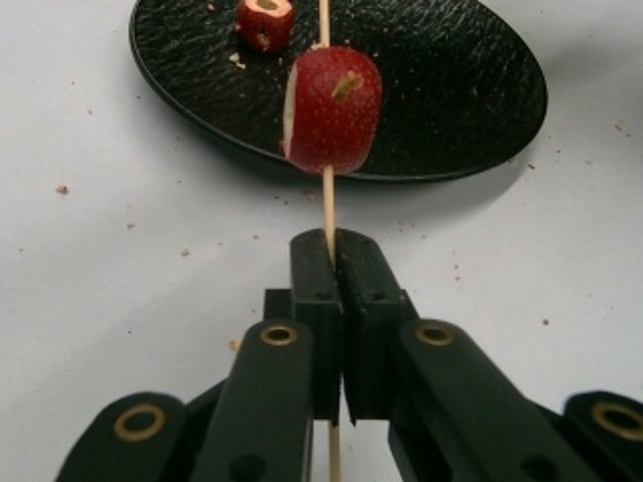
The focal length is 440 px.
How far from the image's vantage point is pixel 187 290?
0.477 feet

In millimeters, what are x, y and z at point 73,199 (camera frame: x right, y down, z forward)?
(-95, -16, 158)

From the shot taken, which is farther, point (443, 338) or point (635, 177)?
point (635, 177)

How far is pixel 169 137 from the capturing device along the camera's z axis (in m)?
0.187

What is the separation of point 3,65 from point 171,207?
0.123 metres

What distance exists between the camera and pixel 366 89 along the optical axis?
93mm

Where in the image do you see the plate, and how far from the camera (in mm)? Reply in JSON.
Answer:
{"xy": [461, 99], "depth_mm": 225}

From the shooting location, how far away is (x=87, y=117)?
0.185 metres

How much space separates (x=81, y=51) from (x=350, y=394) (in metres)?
0.223

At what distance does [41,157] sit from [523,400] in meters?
0.185

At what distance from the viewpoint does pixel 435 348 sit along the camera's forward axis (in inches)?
2.67

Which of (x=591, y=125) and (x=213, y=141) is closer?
(x=213, y=141)

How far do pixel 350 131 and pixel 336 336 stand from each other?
0.150ft

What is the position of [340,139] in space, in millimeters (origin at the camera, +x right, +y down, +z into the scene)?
(4, -23, 98)

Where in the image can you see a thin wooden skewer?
[326,201]

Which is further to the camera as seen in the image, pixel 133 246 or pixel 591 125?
pixel 591 125

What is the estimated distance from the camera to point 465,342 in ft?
0.229

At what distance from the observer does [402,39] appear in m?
0.256

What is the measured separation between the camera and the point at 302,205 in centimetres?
17.8
